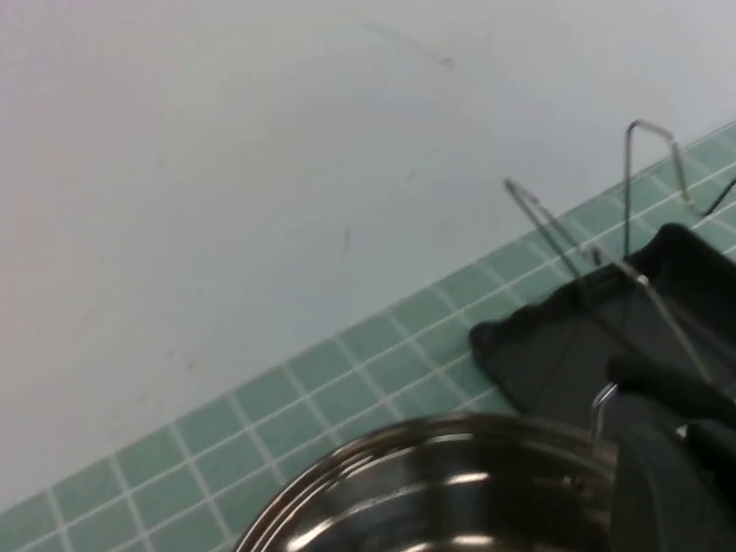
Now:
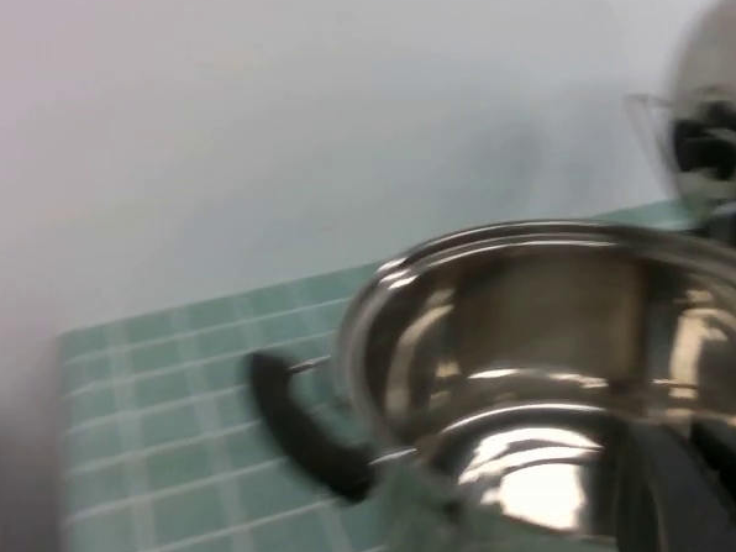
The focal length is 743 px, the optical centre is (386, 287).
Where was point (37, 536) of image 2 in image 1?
out of view
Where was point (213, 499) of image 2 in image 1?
out of view
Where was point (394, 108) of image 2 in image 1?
[205, 243]
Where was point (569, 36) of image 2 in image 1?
[381, 112]
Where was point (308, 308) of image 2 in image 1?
[169, 471]
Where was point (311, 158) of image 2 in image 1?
[126, 321]
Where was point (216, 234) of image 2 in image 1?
[42, 426]
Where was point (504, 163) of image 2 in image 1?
[346, 251]
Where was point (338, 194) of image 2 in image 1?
[170, 342]
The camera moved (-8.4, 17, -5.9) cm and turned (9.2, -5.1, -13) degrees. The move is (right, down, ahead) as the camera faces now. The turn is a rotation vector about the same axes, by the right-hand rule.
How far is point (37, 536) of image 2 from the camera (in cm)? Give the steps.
In image 1: out of view, so can't triangulate
Depth ≈ 66.0 cm
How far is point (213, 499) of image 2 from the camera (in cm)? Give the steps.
In image 1: out of view, so can't triangulate
Depth ≈ 42.6 cm
